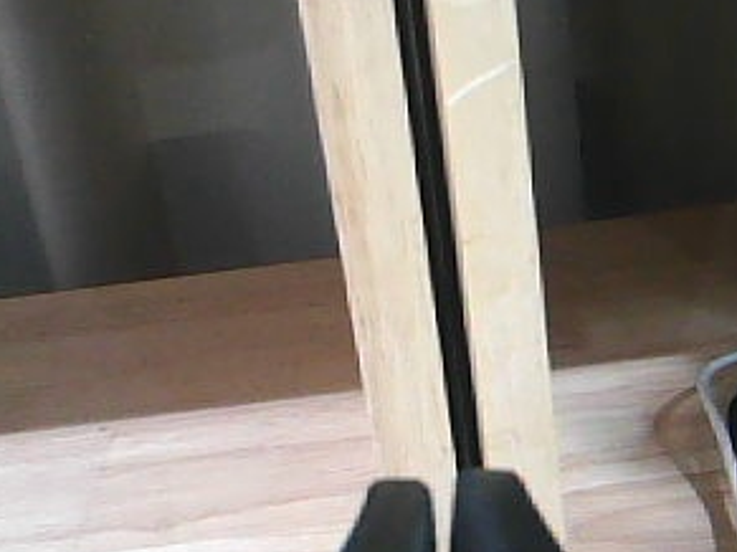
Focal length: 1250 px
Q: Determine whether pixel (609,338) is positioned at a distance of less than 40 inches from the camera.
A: yes
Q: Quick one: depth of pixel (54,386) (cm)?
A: Roughly 51.7 centimeters from the viewpoint.
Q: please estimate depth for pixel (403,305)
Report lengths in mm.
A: It's roughly 266 millimeters from the lens.
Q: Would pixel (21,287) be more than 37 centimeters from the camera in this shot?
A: yes
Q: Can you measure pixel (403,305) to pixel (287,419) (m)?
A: That's roughly 0.210 meters.
